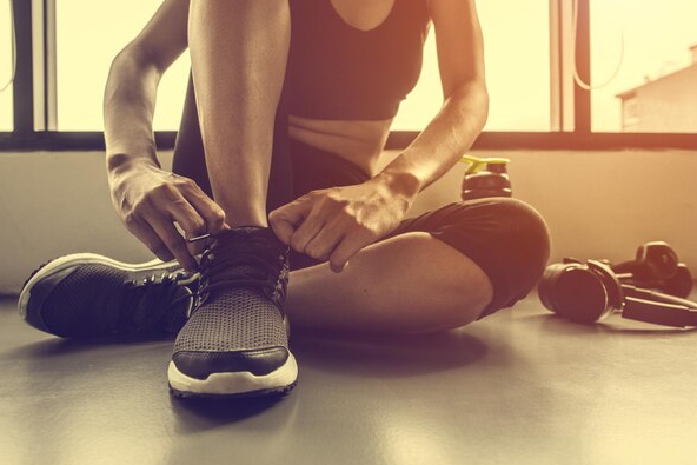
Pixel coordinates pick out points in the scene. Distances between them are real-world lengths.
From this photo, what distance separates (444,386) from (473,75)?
1.76ft

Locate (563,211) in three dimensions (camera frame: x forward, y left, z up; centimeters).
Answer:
(184, -65, 6)

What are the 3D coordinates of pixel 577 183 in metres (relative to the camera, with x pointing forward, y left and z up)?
(1.85, -0.70, 0.15)

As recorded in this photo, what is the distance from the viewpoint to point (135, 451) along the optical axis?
0.52m

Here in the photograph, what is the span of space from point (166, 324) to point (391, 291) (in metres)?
0.38

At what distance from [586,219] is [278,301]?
138 cm

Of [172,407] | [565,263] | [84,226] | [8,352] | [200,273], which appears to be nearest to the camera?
[172,407]

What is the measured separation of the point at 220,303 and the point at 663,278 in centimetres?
120

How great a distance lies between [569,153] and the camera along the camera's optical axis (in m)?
1.85

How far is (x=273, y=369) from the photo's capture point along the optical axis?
634 millimetres

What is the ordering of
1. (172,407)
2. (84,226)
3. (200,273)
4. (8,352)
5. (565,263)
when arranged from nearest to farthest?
(172,407)
(200,273)
(8,352)
(565,263)
(84,226)

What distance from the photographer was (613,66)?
6.32 ft

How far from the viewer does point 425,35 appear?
3.64ft

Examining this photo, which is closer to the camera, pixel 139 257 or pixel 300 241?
pixel 300 241

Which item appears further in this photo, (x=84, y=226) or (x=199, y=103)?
(x=84, y=226)

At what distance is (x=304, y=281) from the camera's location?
0.95 metres

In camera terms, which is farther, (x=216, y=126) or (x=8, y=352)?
(x=8, y=352)

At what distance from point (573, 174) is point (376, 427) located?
4.86ft

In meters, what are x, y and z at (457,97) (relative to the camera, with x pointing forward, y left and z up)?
(0.97, -0.17, 0.22)

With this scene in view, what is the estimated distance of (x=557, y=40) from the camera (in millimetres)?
1951

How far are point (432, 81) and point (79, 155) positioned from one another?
103 cm

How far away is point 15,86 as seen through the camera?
172cm

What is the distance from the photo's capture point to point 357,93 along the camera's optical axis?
104cm
